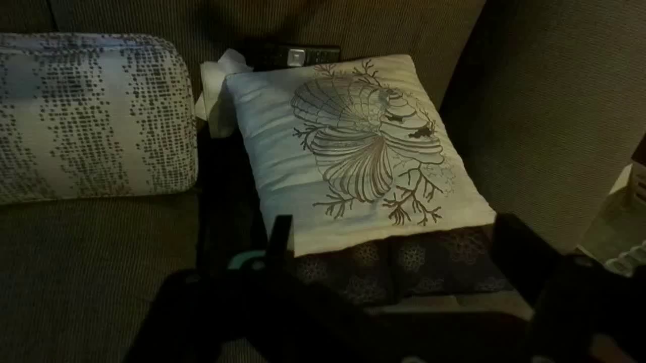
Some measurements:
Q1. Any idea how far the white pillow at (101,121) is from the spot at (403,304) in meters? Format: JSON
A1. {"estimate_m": 0.604}

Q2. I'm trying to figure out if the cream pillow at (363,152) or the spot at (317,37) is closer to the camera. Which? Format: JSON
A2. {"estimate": "cream pillow at (363,152)"}

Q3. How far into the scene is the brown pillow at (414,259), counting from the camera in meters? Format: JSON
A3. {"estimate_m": 0.661}

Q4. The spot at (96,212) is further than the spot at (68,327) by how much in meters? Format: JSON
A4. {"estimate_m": 0.105}

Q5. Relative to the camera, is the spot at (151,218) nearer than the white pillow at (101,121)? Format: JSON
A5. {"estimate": false}

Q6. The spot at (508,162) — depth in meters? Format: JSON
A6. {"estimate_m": 0.830}

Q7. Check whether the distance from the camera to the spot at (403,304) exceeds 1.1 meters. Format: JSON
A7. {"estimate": false}

